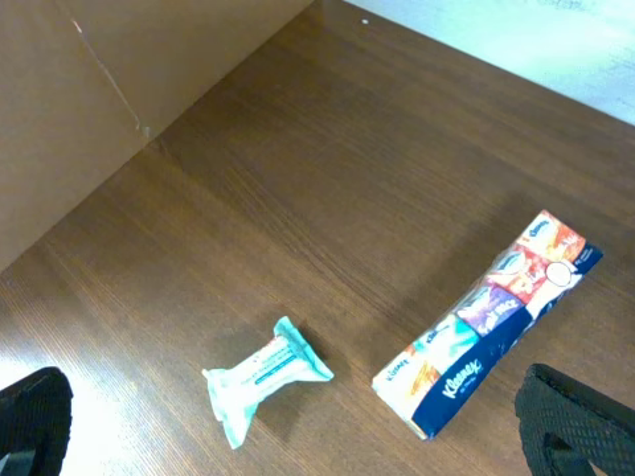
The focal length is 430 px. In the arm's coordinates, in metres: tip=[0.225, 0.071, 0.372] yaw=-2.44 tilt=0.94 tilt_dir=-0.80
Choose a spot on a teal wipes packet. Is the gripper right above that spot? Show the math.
Teal wipes packet: at (285, 362)
Spot straight below the gripper: (347, 444)
Offset right in the picture ~ -0.059 m
Offset up in the picture ~ 0.075 m
Picture right, in the arm's axes = (cos(yaw), sin(yaw)) = (cos(-2.44), sin(-2.44)) = (-0.764, -0.645)
Picture up, in the arm's axes = (-sin(yaw), cos(yaw)) = (0.645, -0.764)
Move = offset right * picture right + offset up * picture up = -0.059 * (-0.764, -0.645) + 0.075 * (0.645, -0.764) = (0.093, -0.019) m
Goal = tip + move = (0.225, 0.071) + (0.093, -0.019) = (0.318, 0.052) m
Length of the move = sqrt(0.093**2 + (-0.019)**2) = 0.095 m
Lined up (within 0.02 m)? 0.095 >= 0.02, so no
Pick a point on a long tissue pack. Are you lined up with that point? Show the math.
Long tissue pack: at (425, 384)
Spot straight below the gripper: (347, 444)
Offset right in the picture ~ 0.077 m
Offset up in the picture ~ 0.050 m
Picture right, in the arm's axes = (cos(yaw), sin(yaw)) = (cos(-2.44), sin(-2.44)) = (-0.764, -0.645)
Picture up, in the arm's axes = (-sin(yaw), cos(yaw)) = (0.645, -0.764)
Move = offset right * picture right + offset up * picture up = 0.077 * (-0.764, -0.645) + 0.050 * (0.645, -0.764) = (-0.027, -0.088) m
Goal = tip + move = (0.225, 0.071) + (-0.027, -0.088) = (0.198, -0.017) m
Length of the move = sqrt((-0.027)**2 + (-0.088)**2) = 0.092 m
Lined up (within 0.02 m)? 0.092 >= 0.02, so no
